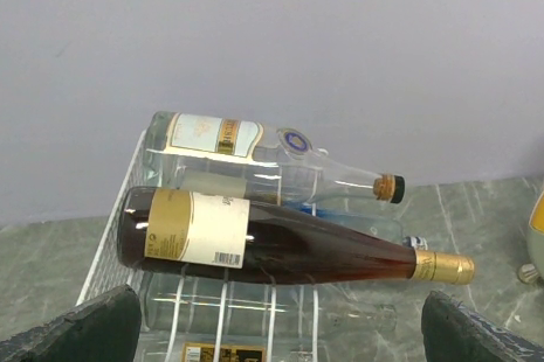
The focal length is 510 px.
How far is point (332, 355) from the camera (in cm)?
54.7
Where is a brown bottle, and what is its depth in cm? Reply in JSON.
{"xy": [197, 235], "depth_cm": 41.6}
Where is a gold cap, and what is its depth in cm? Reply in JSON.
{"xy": [445, 267], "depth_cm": 47.2}
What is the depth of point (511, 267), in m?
0.674
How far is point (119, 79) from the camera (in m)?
0.542
